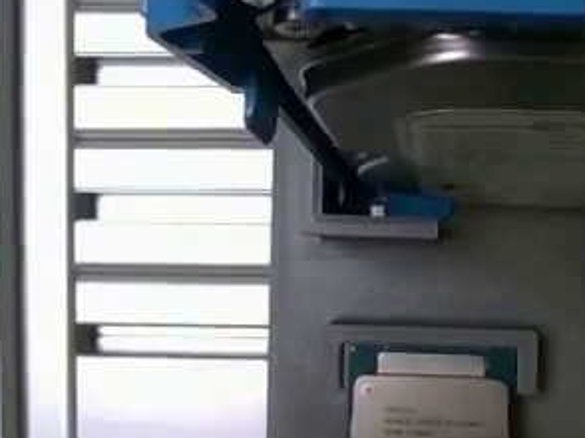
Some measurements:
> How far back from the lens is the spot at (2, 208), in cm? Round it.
25 cm
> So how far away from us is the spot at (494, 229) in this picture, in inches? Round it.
8 in
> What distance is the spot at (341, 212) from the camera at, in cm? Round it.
20 cm
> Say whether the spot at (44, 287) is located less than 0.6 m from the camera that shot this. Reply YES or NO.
YES
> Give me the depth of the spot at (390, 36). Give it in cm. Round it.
8 cm
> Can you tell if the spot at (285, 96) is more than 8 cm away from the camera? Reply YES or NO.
YES
